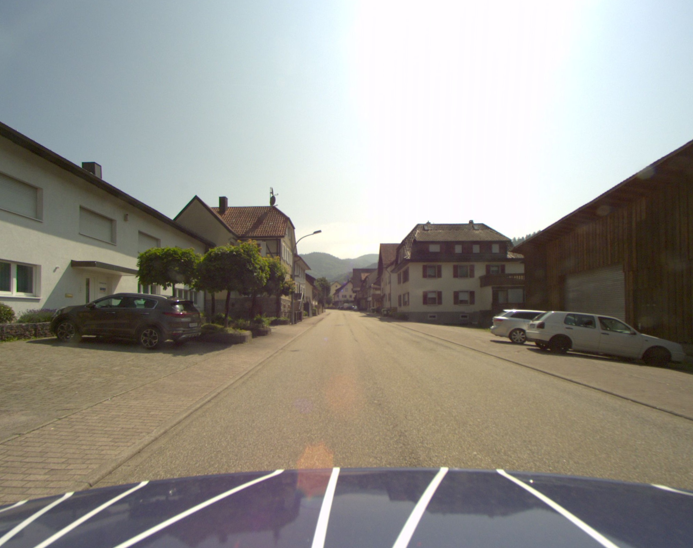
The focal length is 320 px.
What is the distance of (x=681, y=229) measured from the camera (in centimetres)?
1211

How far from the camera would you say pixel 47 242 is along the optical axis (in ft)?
39.2

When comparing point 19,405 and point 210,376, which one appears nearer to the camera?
point 19,405

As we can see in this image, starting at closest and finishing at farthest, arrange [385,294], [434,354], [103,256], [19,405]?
[19,405]
[434,354]
[103,256]
[385,294]

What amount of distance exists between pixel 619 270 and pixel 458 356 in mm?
11395

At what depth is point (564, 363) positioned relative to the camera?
8.88m

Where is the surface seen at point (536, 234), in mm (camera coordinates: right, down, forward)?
(12693, -2531, 22189)

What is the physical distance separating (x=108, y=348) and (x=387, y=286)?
4841cm

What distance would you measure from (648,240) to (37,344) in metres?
22.7

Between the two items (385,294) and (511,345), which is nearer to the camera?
(511,345)

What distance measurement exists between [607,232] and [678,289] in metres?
5.02

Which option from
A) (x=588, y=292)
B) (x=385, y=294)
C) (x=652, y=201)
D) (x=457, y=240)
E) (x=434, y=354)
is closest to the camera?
(x=434, y=354)

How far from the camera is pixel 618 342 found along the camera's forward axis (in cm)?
978

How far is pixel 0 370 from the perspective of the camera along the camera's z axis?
21.3 ft

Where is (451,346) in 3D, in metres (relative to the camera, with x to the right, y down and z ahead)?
(4.34, 3.04, 13.13)

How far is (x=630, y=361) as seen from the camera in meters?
10.8

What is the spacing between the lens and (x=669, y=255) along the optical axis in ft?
41.2

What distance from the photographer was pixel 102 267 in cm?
1340

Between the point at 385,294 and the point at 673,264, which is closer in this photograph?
the point at 673,264

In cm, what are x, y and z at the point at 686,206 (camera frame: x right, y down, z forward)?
(1205, -229, 1204)

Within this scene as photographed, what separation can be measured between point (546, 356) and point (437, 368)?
4.24 meters

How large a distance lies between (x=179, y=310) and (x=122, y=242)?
9391 millimetres

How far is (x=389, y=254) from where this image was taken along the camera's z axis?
53107mm
